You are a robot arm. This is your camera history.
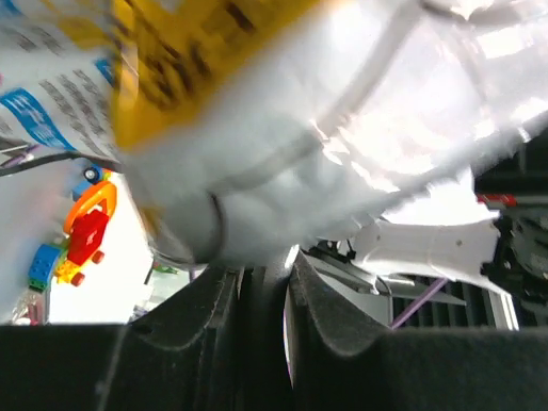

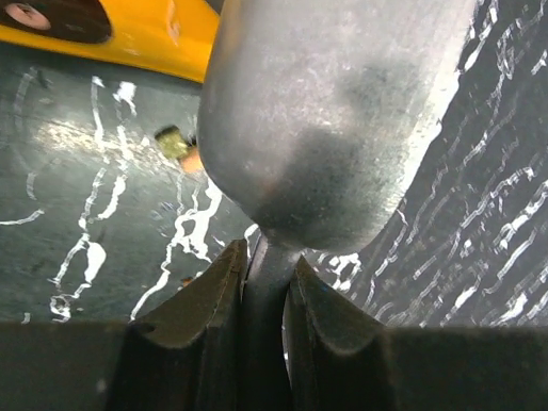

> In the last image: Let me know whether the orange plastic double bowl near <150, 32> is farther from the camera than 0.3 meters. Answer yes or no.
no
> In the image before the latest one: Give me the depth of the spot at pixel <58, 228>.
0.768 meters
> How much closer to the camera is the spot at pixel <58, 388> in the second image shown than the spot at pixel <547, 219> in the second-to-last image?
0.225 meters
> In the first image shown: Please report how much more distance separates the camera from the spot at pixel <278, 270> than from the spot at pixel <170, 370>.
0.062 meters
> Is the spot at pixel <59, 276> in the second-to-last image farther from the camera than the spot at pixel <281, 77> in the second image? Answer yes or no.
yes
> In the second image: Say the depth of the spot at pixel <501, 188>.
0.359 meters
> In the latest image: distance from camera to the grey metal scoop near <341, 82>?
0.083 meters
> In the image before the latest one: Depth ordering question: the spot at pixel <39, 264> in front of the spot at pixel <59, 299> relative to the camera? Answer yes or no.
yes
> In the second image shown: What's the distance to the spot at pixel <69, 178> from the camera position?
0.200 meters
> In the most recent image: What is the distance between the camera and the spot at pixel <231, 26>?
0.091 meters
